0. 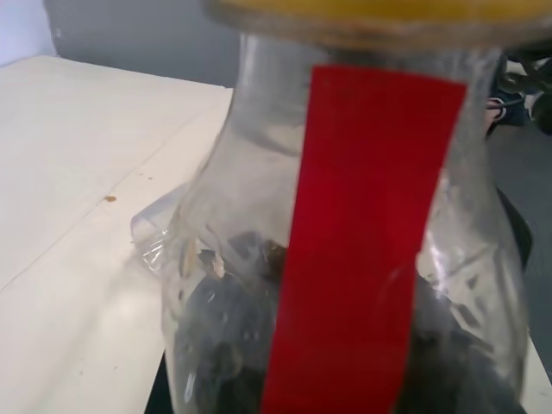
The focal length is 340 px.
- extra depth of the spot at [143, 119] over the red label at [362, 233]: 17.0 inches
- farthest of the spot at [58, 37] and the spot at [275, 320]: the spot at [58, 37]
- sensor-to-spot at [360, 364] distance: 2.3 inches
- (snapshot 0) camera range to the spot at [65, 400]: 7.3 inches
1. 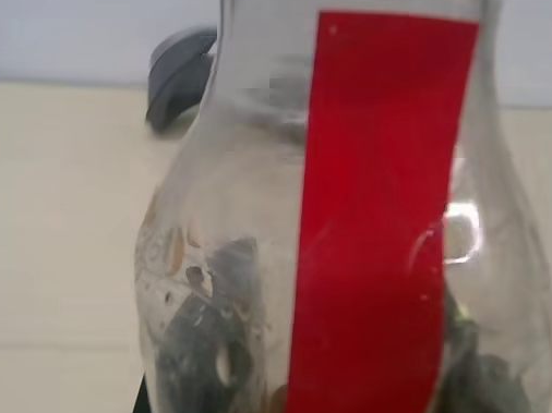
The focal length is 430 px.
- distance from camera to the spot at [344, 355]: 3.3 inches
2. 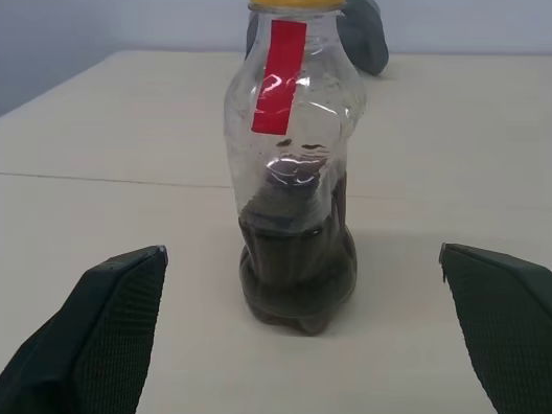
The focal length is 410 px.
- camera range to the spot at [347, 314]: 8.4 inches
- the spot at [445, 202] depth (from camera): 11.5 inches
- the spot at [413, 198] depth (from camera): 11.7 inches
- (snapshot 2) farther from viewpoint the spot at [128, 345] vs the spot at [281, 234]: the spot at [281, 234]
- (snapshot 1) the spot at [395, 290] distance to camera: 4.2 inches
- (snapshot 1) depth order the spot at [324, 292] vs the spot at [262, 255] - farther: the spot at [262, 255]
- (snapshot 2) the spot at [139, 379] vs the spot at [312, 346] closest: the spot at [139, 379]
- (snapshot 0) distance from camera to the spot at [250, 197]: 5.2 inches
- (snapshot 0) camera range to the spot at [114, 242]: 11.2 inches
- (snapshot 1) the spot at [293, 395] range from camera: 2.9 inches
